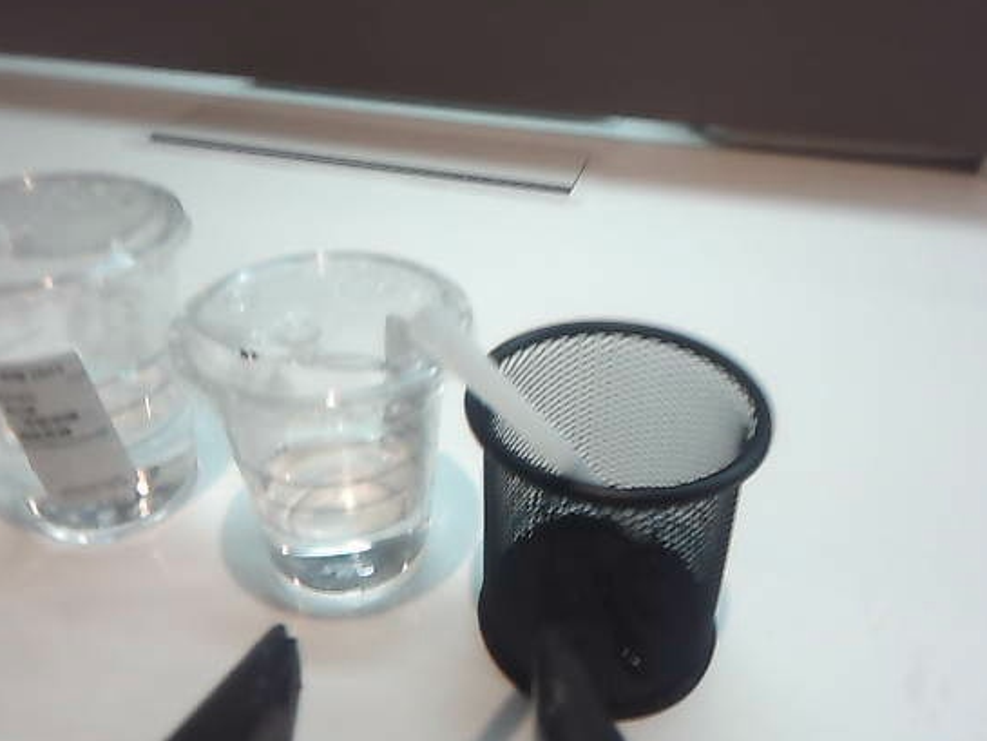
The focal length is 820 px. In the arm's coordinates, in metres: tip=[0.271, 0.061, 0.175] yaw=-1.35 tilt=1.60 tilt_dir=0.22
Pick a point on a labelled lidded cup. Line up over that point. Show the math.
Labelled lidded cup: at (55, 361)
Going straight down, the gripper lands: below the image
Offset right in the image ≈ -0.137 m
Offset up in the image ≈ 0.163 m
Image right, in the arm's axes = (cos(yaw), sin(yaw)) = (cos(-1.35), sin(-1.35)) = (0.219, -0.976)
Image up, in the arm's axes = (-sin(yaw), cos(yaw)) = (0.976, 0.219)
Move = offset right × image right + offset up × image up = -0.137 × (0.219, -0.976) + 0.163 × (0.976, 0.219) = (0.129, 0.169) m
Target = tip + move = (0.271, 0.061) + (0.129, 0.169) = (0.400, 0.230) m
Distance to move = √(0.129² + 0.169²) = 0.213 m
Lined up before the move (within 0.02 m)? 0.213 ≥ 0.02, so no
